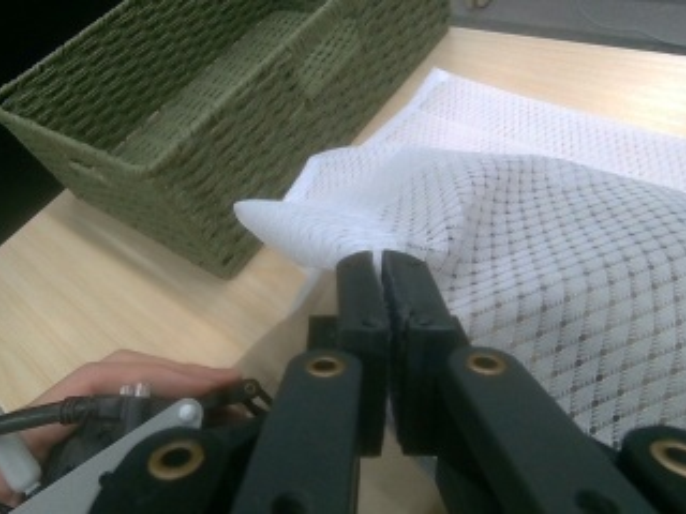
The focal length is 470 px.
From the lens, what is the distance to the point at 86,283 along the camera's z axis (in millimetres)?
412

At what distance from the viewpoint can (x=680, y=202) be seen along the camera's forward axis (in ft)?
0.576

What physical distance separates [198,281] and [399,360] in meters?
0.329

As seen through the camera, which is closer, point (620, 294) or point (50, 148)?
point (620, 294)

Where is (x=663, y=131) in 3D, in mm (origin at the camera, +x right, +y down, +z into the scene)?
(241, -94, 353)

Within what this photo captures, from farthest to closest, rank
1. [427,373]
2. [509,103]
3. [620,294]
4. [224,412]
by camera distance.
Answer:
1. [509,103]
2. [224,412]
3. [620,294]
4. [427,373]

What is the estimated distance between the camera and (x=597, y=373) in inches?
6.03

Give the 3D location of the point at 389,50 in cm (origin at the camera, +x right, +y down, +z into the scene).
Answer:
(4.2, -19.0, 42.8)

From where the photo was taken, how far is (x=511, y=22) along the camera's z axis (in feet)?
4.867

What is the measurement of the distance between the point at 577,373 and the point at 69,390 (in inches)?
7.78

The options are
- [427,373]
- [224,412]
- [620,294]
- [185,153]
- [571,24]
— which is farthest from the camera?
[571,24]

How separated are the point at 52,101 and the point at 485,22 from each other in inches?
56.81

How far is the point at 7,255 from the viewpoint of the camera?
0.463m

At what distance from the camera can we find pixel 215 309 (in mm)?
364

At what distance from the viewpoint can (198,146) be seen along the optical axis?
305mm

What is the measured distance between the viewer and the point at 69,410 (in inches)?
5.90

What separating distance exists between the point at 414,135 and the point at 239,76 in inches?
9.78

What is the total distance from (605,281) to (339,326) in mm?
111

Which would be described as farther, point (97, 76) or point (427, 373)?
point (97, 76)

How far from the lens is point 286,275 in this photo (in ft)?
1.204

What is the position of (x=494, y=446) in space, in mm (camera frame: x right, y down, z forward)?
(18, 23, 56)

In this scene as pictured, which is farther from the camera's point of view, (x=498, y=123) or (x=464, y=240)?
(x=498, y=123)

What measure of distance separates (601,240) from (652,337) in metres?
0.036
